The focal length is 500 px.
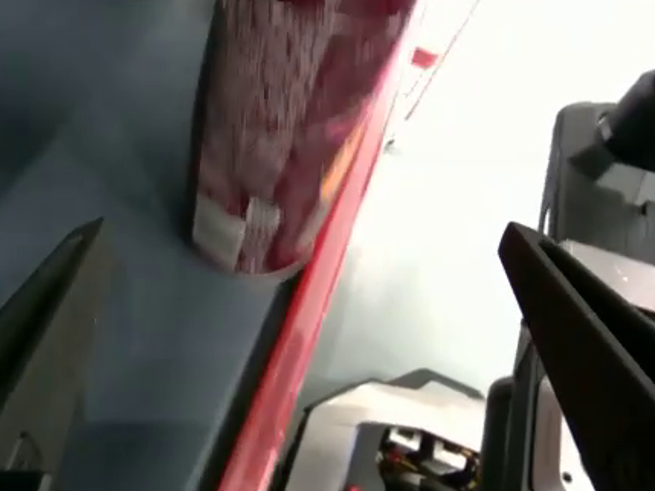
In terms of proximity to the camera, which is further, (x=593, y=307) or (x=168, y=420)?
(x=168, y=420)

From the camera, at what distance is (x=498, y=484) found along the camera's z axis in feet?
1.437

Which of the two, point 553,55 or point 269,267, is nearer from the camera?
point 269,267

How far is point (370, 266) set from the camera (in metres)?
1.385

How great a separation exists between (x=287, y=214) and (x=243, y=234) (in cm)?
2.2

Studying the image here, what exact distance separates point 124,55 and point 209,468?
227mm

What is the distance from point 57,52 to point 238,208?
161mm

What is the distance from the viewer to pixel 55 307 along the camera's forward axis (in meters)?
0.085

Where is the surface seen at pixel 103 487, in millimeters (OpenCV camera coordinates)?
(-81, 88, 170)

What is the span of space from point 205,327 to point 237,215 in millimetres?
51

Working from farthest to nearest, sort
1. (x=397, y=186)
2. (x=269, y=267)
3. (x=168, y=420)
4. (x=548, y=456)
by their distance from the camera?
(x=397, y=186), (x=548, y=456), (x=269, y=267), (x=168, y=420)

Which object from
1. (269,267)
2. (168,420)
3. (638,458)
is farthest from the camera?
(269,267)

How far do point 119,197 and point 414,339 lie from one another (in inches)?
45.07

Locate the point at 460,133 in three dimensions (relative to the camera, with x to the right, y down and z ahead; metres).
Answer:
(0.435, -0.370, 1.727)

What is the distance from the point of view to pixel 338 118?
0.545 feet

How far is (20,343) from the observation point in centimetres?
7.9

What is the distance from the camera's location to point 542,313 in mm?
113

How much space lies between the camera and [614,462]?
3.55 inches

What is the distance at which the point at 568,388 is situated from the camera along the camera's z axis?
0.340ft

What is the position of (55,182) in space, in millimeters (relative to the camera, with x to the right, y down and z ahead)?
(-129, -30, 226)

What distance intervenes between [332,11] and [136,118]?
6.33 inches

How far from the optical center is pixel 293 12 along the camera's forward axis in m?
0.135

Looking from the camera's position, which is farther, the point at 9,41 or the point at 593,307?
the point at 9,41
